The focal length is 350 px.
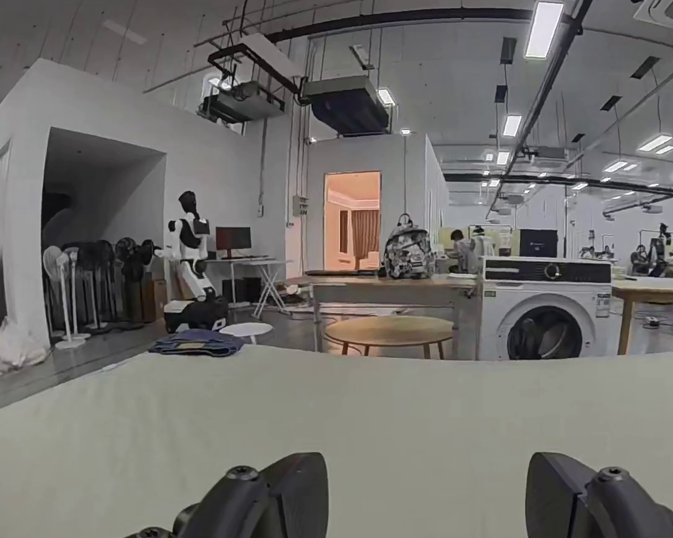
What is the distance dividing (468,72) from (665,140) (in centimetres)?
463.3

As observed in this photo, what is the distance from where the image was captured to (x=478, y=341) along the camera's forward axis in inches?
56.44

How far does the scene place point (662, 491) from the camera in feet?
0.836

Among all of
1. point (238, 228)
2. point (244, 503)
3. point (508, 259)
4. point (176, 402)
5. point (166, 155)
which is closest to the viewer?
point (244, 503)

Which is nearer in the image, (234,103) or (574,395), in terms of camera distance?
(574,395)

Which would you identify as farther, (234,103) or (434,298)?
(234,103)

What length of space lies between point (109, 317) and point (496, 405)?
16.917ft

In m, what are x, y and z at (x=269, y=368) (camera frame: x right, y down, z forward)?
(-0.187, 0.262, 0.923)

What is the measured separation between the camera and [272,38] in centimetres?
408.4

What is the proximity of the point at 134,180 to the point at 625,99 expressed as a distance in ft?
35.203

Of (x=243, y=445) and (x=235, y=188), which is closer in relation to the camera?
(x=243, y=445)

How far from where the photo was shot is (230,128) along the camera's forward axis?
6468 millimetres

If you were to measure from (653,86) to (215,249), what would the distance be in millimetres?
10027

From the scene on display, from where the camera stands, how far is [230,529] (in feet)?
0.252

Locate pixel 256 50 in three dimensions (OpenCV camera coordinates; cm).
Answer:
(-112.5, -269.7, 388.8)

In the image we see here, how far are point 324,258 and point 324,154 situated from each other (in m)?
2.089

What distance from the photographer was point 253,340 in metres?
1.872

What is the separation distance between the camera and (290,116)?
6.351 metres

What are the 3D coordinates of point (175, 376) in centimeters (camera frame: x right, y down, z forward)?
(-42.2, 25.8, 83.1)

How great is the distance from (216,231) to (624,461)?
5.662 m

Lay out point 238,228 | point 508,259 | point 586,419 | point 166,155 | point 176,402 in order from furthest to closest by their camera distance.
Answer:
1. point 238,228
2. point 166,155
3. point 508,259
4. point 176,402
5. point 586,419

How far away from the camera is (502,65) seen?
254.23 inches

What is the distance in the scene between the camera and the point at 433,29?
5.603 metres
